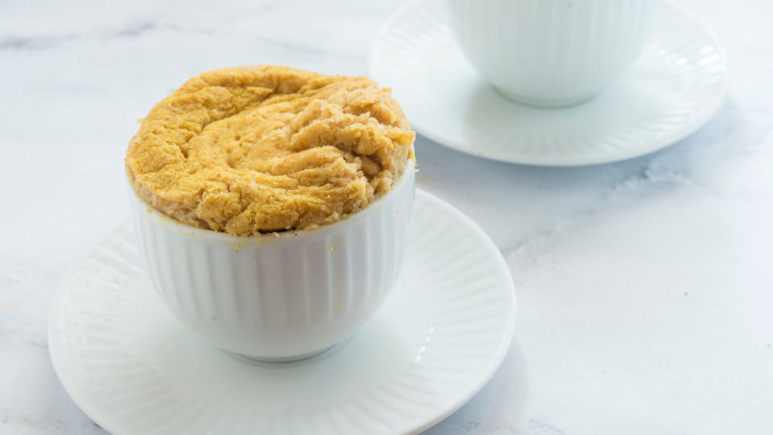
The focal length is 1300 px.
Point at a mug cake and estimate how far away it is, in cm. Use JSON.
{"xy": [273, 205], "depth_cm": 37.3}
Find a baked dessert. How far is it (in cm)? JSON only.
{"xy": [268, 150], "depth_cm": 39.6}
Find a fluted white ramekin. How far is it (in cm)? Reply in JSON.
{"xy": [279, 277], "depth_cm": 38.3}
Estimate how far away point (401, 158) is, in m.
0.40
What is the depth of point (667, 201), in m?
0.52
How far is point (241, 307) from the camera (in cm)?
39.1
